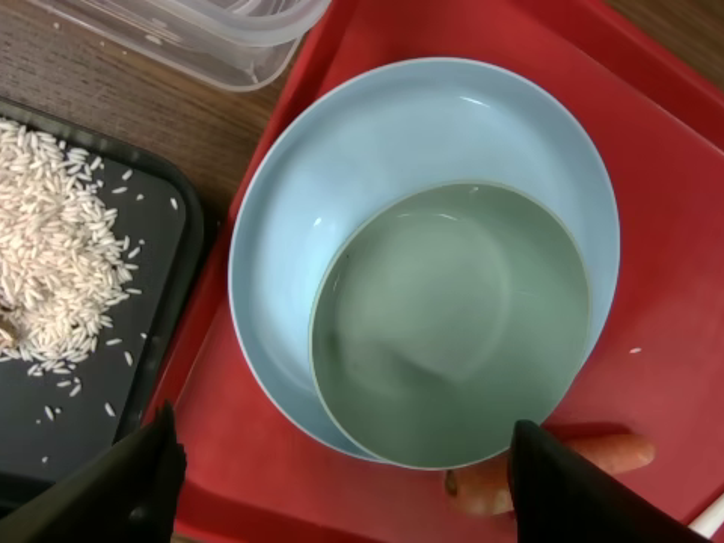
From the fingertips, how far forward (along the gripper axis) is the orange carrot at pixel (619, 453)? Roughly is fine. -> 0.12 m
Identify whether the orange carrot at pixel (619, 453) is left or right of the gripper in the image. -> Right
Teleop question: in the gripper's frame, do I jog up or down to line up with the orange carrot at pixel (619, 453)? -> Down
